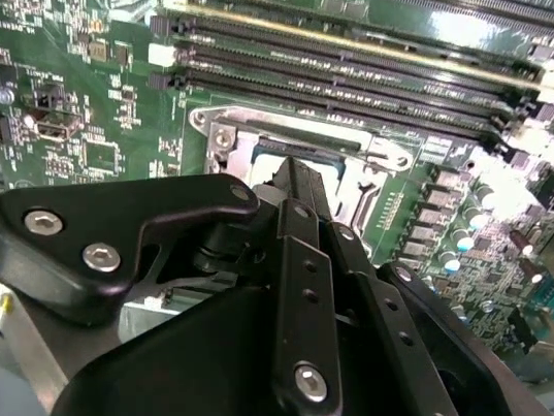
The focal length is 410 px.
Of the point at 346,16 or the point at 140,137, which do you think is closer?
the point at 346,16

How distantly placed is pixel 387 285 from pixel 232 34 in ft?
0.371

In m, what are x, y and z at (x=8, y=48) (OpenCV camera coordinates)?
(-0.113, -0.067, 0.168)

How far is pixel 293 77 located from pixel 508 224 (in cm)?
13.2

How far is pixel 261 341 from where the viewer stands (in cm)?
7.4

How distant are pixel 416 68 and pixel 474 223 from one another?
8.1 cm

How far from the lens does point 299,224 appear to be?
0.110 m

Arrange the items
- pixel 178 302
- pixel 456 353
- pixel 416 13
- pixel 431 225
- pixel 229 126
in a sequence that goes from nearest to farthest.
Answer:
pixel 456 353 < pixel 416 13 < pixel 229 126 < pixel 431 225 < pixel 178 302

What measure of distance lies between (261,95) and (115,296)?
0.123m

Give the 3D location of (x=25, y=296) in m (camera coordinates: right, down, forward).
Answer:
(-0.043, 0.015, 0.068)

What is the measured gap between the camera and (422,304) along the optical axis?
10.8 cm

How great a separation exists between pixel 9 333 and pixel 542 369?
0.260 m

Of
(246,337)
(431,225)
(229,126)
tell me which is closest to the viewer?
(246,337)

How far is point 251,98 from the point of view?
17.5cm

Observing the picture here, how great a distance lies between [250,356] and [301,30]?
103 millimetres

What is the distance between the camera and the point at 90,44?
0.165m

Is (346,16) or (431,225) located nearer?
(346,16)

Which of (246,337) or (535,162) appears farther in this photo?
(535,162)

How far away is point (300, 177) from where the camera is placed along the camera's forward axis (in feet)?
0.482

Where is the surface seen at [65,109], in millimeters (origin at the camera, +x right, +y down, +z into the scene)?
(-96, -44, 182)

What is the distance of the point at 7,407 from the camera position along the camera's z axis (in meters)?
0.181

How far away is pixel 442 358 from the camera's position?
9.9cm

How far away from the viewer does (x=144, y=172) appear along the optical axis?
7.83 inches
